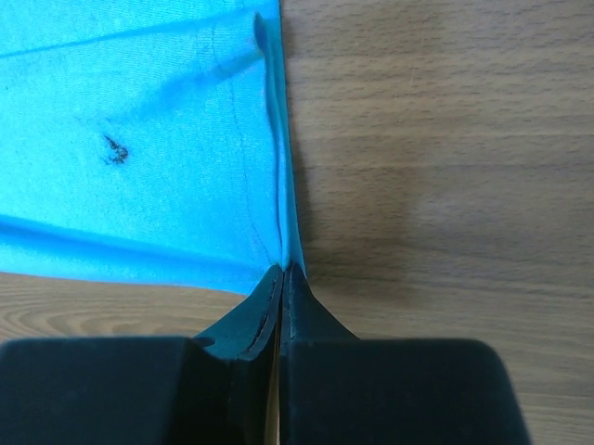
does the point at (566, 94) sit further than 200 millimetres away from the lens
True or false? false
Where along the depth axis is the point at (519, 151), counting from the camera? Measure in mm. 116 millimetres
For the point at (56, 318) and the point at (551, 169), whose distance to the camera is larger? the point at (56, 318)
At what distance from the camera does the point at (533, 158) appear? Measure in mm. 116 millimetres
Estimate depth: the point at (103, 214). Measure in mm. 161 millimetres
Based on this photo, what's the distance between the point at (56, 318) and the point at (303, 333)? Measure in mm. 185 millimetres
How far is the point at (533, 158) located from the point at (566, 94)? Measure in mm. 20 millimetres
